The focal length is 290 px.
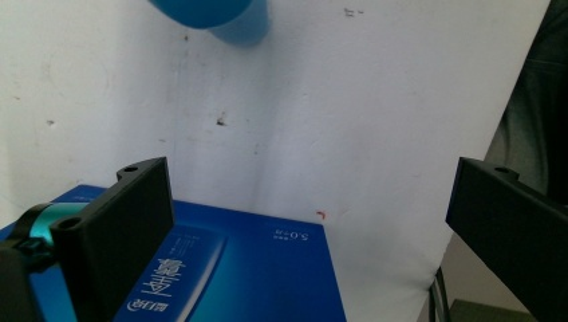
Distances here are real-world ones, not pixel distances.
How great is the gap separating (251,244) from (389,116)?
16.9cm

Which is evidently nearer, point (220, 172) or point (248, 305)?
point (248, 305)

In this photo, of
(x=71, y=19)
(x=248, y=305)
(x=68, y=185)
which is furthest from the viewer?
(x=68, y=185)

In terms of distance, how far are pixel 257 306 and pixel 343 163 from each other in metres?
0.15

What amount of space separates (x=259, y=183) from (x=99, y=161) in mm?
154

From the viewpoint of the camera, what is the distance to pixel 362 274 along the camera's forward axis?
320 mm

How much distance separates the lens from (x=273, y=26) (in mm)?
242

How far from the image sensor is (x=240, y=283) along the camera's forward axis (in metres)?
0.20

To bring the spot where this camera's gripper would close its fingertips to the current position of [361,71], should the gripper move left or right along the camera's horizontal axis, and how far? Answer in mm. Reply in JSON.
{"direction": "right", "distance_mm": 58}

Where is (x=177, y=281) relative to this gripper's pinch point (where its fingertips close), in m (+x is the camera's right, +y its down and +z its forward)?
(-0.081, 0.074, 0.080)

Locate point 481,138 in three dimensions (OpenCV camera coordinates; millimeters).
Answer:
(189, -20, 274)

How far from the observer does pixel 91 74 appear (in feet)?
0.83

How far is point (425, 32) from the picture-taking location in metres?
0.24

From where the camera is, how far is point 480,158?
281mm

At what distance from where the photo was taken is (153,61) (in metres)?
0.25

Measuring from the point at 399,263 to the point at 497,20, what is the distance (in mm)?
248

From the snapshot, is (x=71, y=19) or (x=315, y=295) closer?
(x=315, y=295)

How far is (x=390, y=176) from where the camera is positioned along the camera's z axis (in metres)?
0.28

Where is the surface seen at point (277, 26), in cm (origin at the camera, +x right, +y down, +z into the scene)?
(-0.4, -11.2, 24.2)

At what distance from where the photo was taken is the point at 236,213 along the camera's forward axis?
0.29 metres

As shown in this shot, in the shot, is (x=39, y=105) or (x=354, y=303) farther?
(x=354, y=303)

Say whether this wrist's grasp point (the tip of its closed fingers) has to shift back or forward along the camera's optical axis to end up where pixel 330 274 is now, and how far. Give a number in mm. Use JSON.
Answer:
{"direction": "forward", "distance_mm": 117}

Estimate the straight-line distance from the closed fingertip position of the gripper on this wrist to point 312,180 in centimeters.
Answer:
17.4

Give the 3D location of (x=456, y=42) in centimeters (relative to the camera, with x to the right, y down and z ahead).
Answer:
(14.9, -10.2, 24.8)

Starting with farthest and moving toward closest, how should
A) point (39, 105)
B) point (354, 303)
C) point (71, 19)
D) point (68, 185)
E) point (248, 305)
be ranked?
point (354, 303) > point (68, 185) > point (39, 105) > point (71, 19) > point (248, 305)

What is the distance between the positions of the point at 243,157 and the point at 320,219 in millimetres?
102

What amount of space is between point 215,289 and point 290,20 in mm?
214
